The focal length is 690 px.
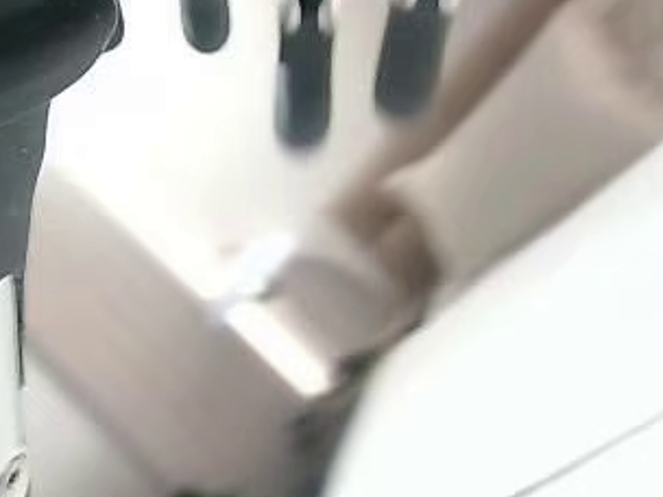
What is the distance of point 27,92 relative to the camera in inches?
2.34

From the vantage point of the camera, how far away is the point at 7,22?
57mm

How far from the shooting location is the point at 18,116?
0.202ft

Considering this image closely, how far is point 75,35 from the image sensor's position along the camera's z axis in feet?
0.21
